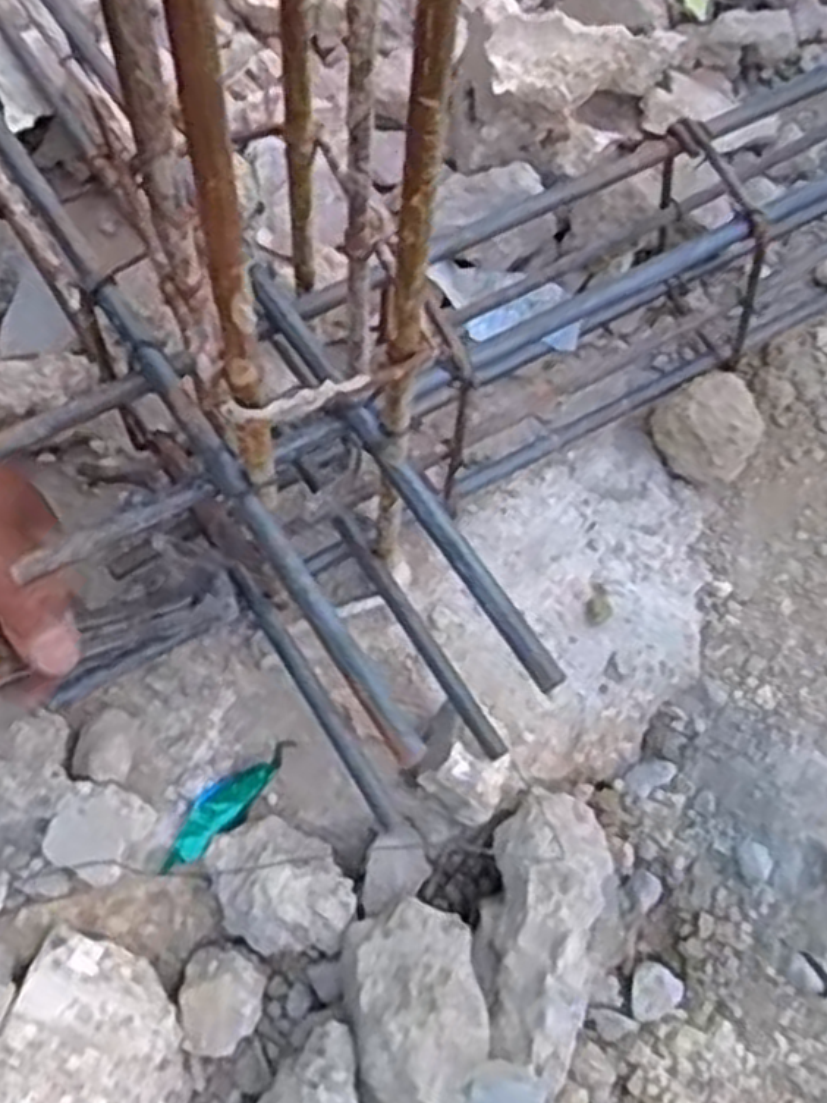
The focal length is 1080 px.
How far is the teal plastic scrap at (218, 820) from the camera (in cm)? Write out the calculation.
Opposite edges: (161, 868), (278, 766)
Actual size ≈ 6.7 cm
Size in pixels = √((278 - 161)² + (868 - 766)²) = 155 px
Distance from the camera = focal length × actual size / size in pixels = 1080 × 6.7 / 155 = 46.7 cm
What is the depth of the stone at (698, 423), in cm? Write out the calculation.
Opposite edges: (661, 458), (755, 402)
Actual size ≈ 5.6 cm
Size in pixels = √((755 - 661)² + (458 - 402)²) = 109 px
Distance from the camera = focal length × actual size / size in pixels = 1080 × 5.6 / 109 = 55.5 cm
